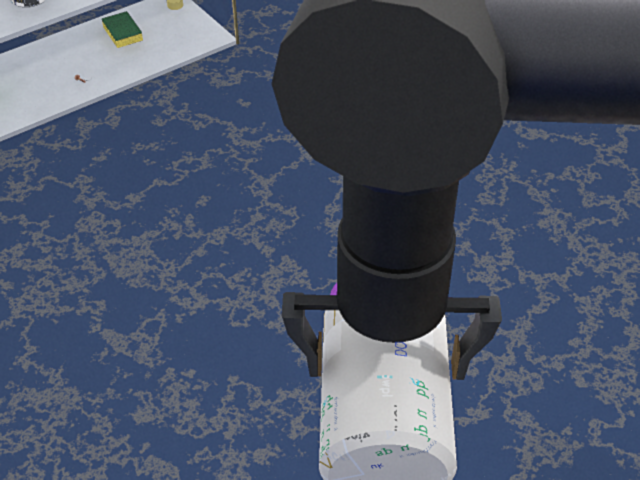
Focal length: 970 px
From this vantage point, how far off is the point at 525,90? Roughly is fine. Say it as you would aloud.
Four hundred twenty-four millimetres.

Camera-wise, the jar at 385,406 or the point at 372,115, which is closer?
The point at 372,115.

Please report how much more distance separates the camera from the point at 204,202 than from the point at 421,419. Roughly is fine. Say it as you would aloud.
One thousand four hundred ninety-four millimetres.

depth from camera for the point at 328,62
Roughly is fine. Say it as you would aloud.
Four hundred twenty-two millimetres.

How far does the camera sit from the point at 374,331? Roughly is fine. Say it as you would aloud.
Five hundred eighty-two millimetres.

